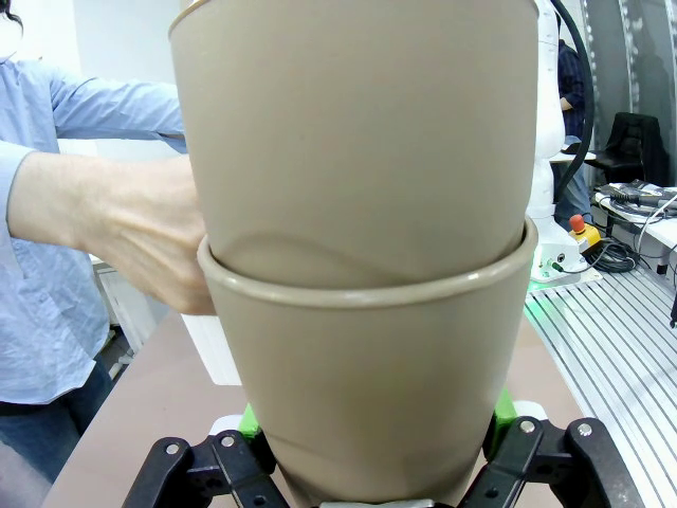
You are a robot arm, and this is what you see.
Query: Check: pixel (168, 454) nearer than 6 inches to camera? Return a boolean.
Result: True
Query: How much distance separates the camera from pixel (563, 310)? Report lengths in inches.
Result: ~27.9 inches
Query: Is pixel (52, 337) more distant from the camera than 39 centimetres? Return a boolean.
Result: True
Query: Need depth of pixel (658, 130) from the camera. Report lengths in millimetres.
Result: ~1771 millimetres
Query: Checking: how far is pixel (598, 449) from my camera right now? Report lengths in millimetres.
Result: ~72 millimetres
